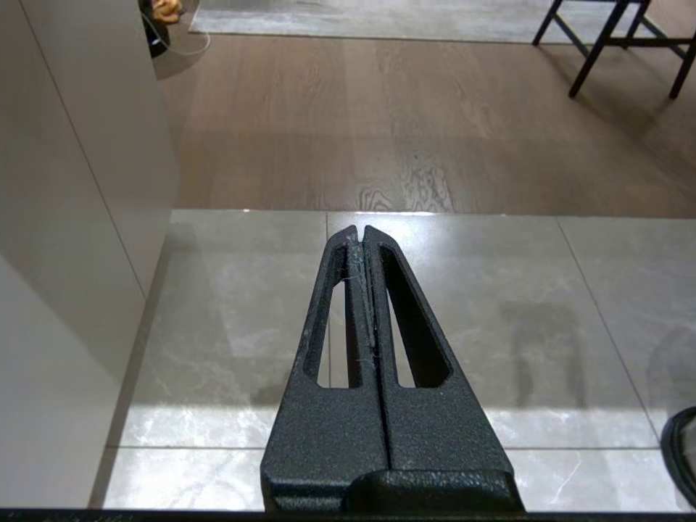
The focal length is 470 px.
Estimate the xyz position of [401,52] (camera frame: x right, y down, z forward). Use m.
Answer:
(0.207, -0.835, 1.927)

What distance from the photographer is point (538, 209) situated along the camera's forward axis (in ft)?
4.345

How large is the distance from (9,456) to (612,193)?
149.7 cm

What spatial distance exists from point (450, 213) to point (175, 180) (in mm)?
706

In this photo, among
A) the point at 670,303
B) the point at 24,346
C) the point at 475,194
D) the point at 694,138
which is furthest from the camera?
the point at 694,138

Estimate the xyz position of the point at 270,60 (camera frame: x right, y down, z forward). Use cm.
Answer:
(-30.1, -76.8, 181.1)

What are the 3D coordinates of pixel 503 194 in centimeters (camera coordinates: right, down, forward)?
(43.0, -18.5, 135.9)

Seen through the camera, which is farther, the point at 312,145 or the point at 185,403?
the point at 312,145

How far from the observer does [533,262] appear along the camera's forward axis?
118.0 cm

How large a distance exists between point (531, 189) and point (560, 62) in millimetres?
889

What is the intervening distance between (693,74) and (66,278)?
2333 mm

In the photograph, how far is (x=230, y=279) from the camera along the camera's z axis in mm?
1064

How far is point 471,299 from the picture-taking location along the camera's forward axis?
1089 millimetres

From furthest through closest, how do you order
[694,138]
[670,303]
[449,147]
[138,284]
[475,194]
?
[694,138]
[449,147]
[475,194]
[670,303]
[138,284]

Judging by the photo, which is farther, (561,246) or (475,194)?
(475,194)

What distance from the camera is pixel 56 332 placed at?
559mm

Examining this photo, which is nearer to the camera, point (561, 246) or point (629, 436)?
point (629, 436)

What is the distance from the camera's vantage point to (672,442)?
0.876 m

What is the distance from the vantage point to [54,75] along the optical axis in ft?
1.777

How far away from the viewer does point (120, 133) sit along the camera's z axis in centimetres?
74.2

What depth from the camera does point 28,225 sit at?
49.6 centimetres

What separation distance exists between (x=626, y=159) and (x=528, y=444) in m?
1.059

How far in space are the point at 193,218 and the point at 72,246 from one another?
23.76 inches
